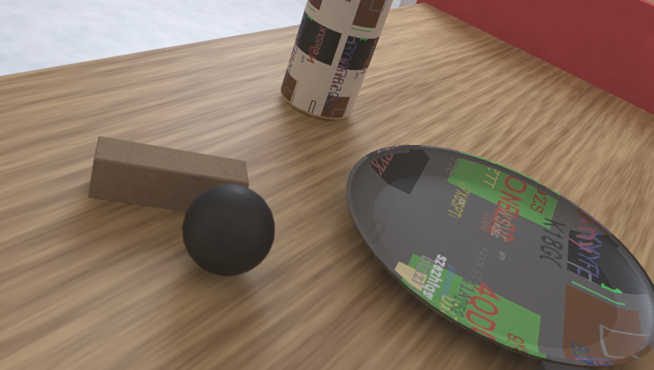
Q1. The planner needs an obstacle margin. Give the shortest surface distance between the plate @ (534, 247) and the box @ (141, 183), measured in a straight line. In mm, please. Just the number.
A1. 55

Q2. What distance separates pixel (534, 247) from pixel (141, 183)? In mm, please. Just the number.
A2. 229

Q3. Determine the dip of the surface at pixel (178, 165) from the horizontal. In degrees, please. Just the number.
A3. 0

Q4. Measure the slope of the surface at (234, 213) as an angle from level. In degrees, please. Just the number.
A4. 35

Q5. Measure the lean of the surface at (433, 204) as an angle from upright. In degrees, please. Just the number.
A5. 90

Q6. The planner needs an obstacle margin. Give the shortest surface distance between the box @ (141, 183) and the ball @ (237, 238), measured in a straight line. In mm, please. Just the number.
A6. 15

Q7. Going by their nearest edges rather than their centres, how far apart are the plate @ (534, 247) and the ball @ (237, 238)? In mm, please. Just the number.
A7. 51

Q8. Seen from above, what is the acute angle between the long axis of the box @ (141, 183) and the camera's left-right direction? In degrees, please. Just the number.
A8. 11

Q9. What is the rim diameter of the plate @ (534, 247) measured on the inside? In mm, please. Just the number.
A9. 180

